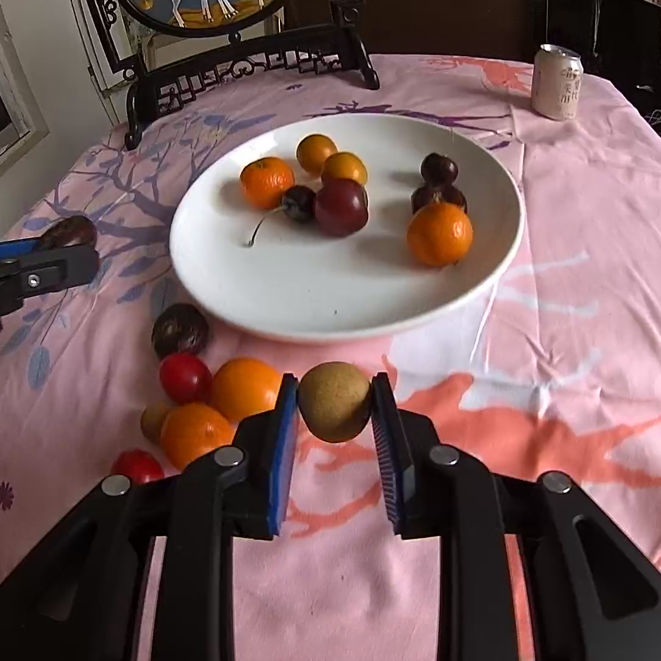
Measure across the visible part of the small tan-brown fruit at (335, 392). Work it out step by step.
Real size ≈ 2.7 cm
Edges: (335, 361), (335, 443)
Apparent size = 443 − 361 = 82 px
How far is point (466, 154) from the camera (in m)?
0.287
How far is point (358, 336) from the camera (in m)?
0.178
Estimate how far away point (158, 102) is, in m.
0.507
